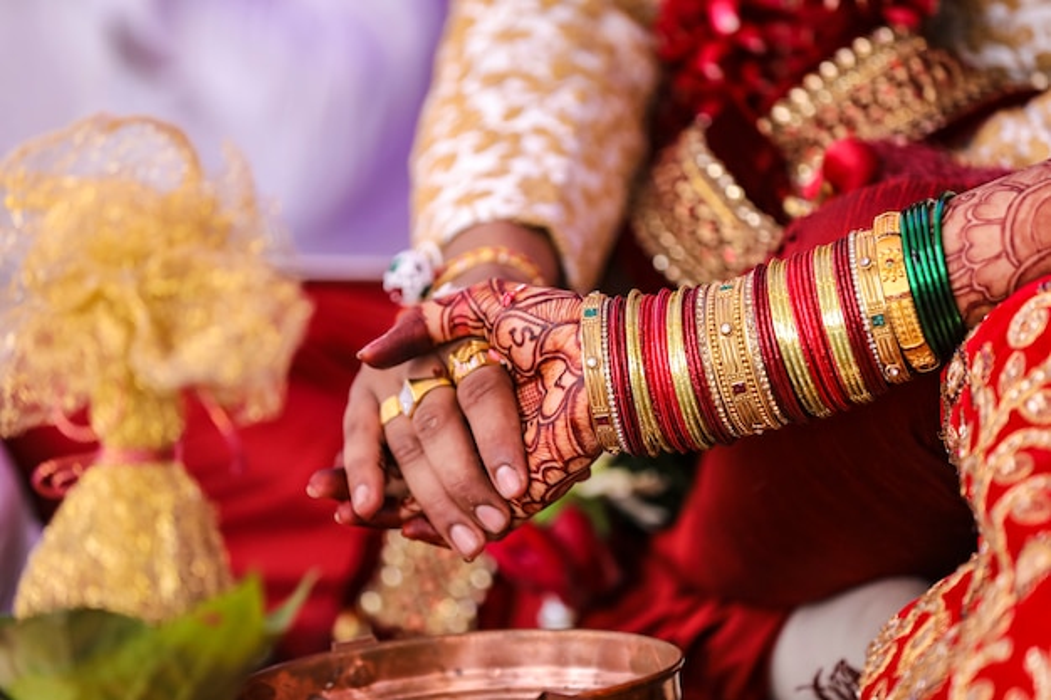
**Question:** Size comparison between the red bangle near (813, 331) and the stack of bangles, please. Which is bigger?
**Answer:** The stack of bangles

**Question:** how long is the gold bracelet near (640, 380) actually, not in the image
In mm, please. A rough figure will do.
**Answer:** 65mm

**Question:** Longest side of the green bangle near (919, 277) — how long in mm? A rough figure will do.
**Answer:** 56mm

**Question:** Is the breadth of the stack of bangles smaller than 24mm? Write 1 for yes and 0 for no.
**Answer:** 0

